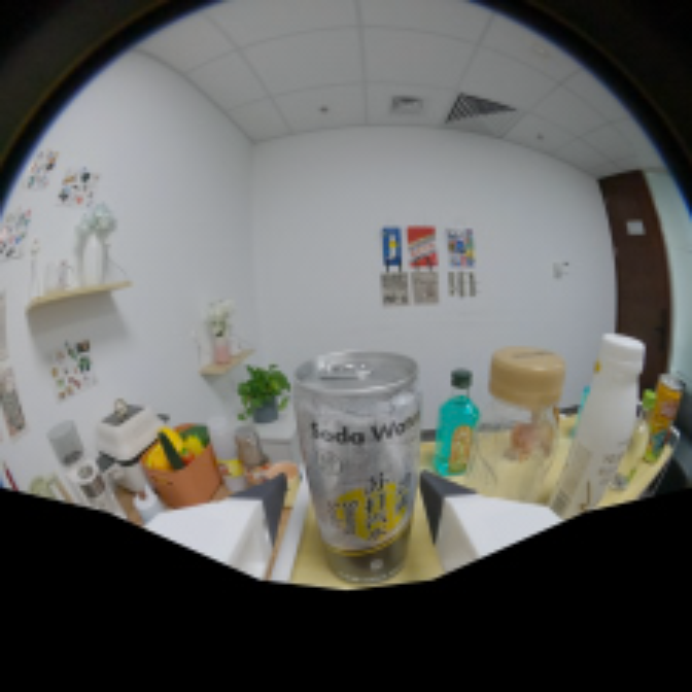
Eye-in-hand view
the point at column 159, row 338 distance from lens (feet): 3.0
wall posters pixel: column 421, row 264
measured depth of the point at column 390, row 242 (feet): 5.8
